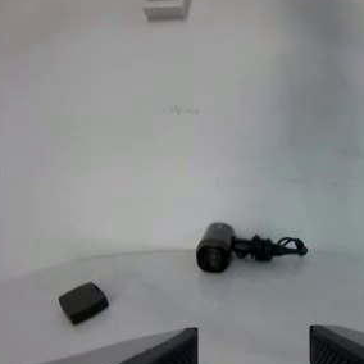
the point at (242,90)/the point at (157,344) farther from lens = The point at (242,90).
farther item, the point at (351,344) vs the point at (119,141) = The point at (119,141).
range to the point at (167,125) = 45 centimetres.
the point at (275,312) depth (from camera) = 22 centimetres.
